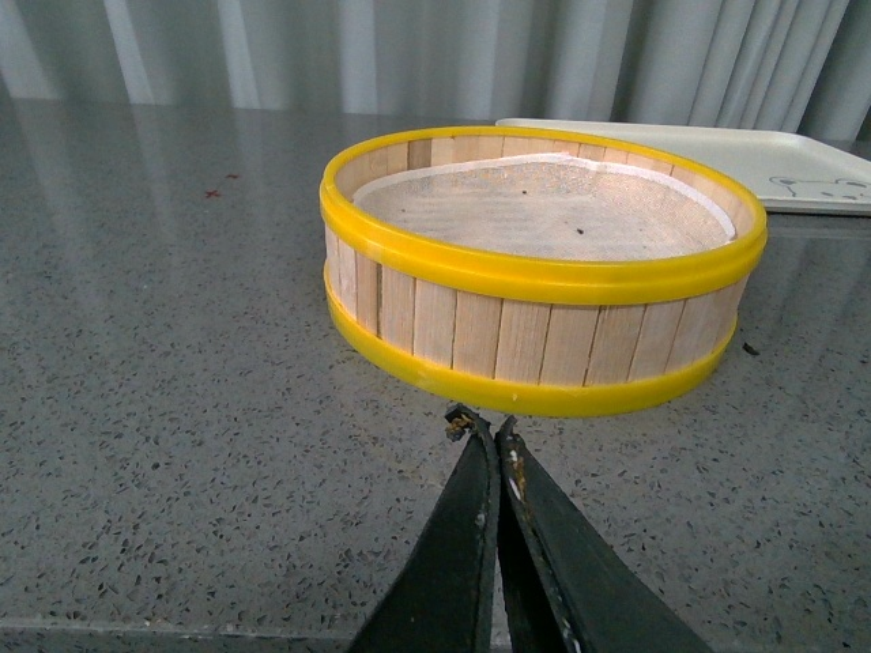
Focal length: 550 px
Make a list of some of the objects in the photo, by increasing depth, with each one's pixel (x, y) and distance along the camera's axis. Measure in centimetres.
1. round wooden tray: [483, 328], 20.8 cm
2. white rectangular tray: [788, 172], 57.7 cm

